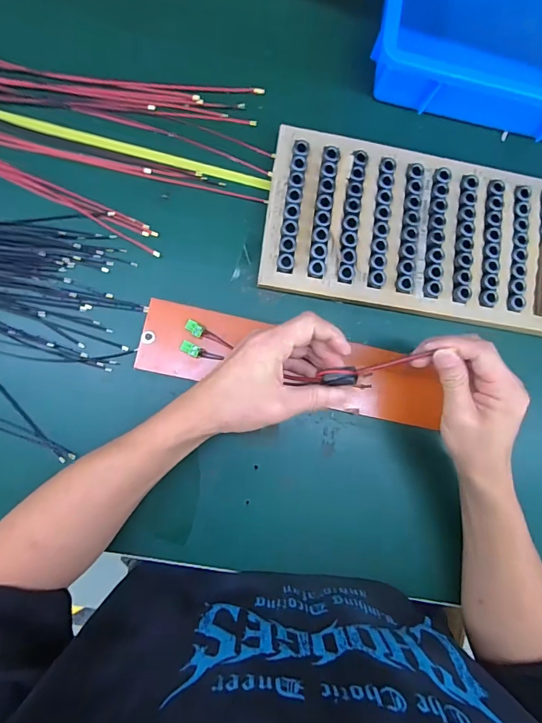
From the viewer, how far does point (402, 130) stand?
48.9cm

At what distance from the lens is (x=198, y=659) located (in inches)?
11.00

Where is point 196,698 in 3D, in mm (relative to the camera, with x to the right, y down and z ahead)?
(-42, 193, 248)

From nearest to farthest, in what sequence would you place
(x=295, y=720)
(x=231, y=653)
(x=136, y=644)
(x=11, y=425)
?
(x=295, y=720) < (x=231, y=653) < (x=136, y=644) < (x=11, y=425)

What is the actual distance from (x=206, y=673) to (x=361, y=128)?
542 millimetres

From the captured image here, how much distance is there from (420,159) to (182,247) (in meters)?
0.272

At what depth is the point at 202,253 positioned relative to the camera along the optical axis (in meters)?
0.434

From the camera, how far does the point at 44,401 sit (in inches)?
15.95

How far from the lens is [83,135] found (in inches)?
16.98

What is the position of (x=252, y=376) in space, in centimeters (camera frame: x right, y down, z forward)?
(-1.4, 1.1, 34.2)

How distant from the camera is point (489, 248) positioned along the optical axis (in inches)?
17.02

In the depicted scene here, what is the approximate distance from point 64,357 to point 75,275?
0.082 meters

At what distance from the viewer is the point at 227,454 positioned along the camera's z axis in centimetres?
42.4

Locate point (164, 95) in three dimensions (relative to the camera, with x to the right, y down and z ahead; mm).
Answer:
(-113, -285, 441)

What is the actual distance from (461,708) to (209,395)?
0.883 feet

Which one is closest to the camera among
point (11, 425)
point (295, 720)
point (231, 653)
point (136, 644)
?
point (295, 720)

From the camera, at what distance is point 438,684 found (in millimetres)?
278

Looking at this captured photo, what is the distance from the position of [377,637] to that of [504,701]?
0.288ft

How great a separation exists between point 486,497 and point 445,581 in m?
0.119

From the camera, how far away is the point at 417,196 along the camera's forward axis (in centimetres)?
42.8

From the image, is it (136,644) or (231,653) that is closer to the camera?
(231,653)

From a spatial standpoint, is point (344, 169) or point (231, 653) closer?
point (231, 653)

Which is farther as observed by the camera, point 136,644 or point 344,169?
point 344,169
